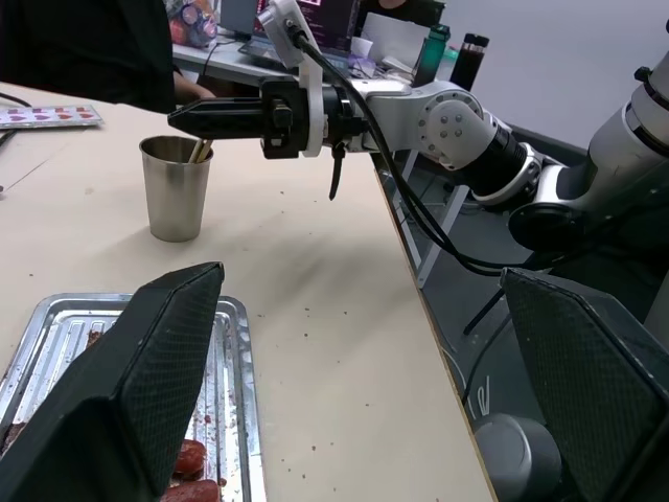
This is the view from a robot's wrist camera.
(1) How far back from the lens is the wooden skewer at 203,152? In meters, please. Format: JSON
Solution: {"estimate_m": 0.362}
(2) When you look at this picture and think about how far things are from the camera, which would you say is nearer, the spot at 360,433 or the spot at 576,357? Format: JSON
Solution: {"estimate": "spot at 576,357"}
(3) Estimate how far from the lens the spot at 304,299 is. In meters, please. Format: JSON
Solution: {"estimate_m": 0.350}
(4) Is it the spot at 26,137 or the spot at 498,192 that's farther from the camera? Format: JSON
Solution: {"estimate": "spot at 26,137"}
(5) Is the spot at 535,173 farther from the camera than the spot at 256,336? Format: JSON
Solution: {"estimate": true}
